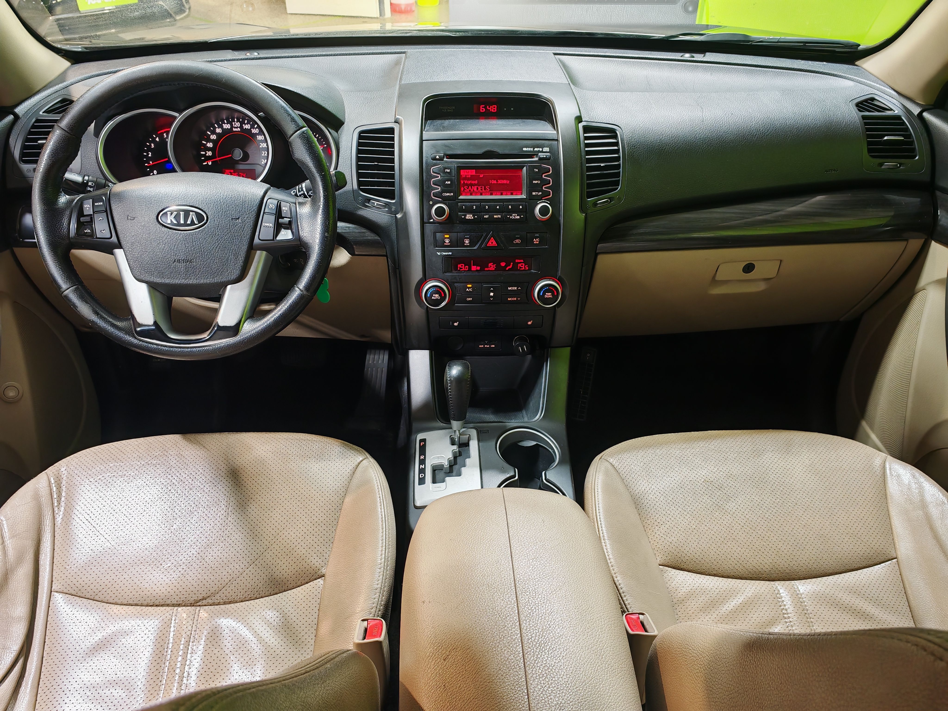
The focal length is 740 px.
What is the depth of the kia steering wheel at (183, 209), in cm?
98.2
